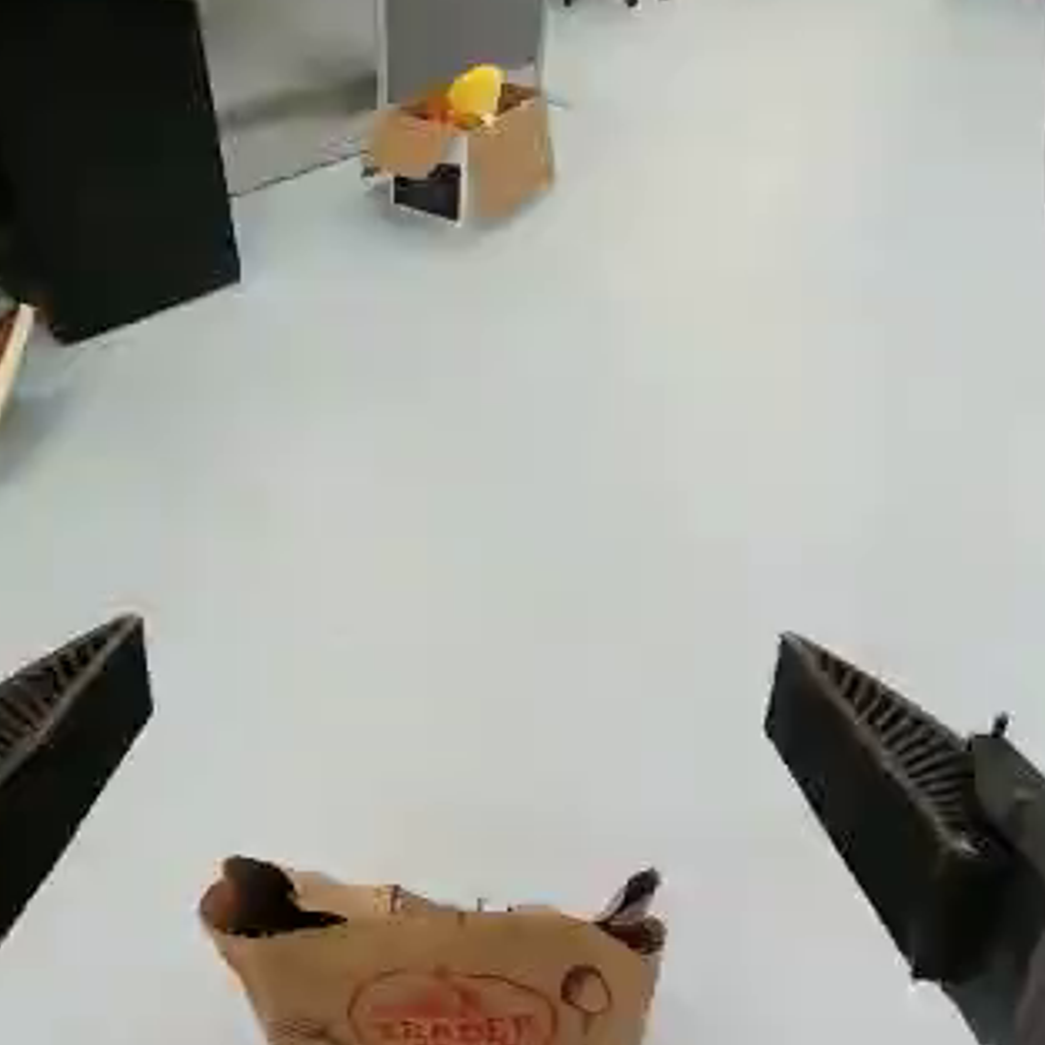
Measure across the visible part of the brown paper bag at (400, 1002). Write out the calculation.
Real size ≈ 31.7 cm
Edge pixels: (248, 997), (646, 1011)
Size in pixels = sqrt((646 - 248)^2 + (1011 - 997)^2) = 398 px
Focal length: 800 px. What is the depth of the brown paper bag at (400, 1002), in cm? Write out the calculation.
Distance = focal length * real size / size in pixels = 800 * 31.7 / 398 = 63.7 cm
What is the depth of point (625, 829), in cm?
99.5
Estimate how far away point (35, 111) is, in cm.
134.0
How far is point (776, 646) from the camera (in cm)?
121.2
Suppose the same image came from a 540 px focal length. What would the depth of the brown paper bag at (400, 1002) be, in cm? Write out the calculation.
Distance = focal length * real size / size in pixels = 540 * 31.7 / 398 = 43.0 cm
